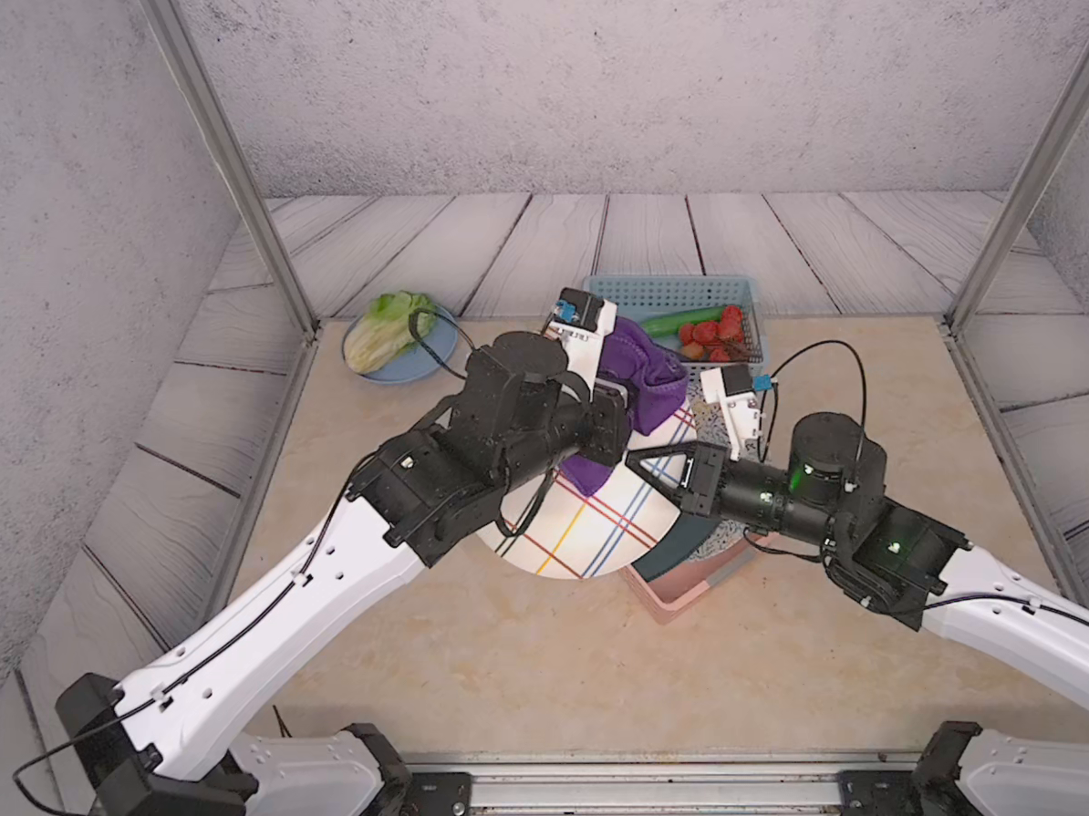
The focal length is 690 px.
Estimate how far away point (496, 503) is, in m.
0.49
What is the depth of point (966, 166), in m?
1.04
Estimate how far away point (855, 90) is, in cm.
95.5
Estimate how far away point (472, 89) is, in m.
0.96
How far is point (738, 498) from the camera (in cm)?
60.2
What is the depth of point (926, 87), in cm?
95.4
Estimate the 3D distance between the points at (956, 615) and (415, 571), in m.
0.39
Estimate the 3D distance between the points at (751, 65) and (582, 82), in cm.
23.0
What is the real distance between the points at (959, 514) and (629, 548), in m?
0.59
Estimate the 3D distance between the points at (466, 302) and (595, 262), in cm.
25.0
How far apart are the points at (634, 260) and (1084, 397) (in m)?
0.69
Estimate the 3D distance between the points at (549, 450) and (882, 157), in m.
0.77
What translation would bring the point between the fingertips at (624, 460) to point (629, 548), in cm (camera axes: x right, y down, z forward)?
0.5, 8.1, -1.6
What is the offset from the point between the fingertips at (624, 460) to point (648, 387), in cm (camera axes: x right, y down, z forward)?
2.1, -7.3, -3.8
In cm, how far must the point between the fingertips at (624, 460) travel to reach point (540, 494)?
10.3
